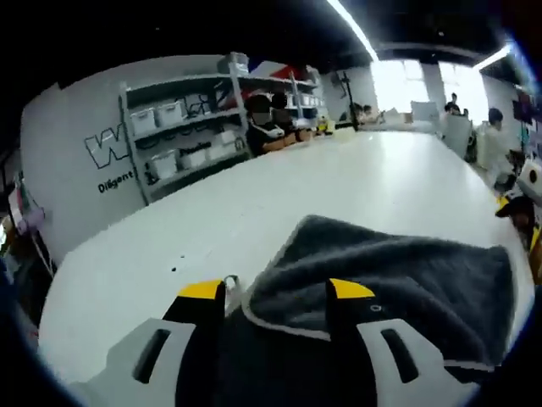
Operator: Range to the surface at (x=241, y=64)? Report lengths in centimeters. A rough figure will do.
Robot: 209
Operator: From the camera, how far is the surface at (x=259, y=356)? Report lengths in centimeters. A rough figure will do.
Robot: 11
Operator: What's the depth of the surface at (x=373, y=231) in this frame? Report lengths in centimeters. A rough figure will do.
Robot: 22
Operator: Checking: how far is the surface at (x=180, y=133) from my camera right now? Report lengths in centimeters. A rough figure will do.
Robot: 221
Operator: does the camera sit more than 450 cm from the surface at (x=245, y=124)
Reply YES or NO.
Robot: NO
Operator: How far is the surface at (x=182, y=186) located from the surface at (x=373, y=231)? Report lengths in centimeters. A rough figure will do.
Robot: 251
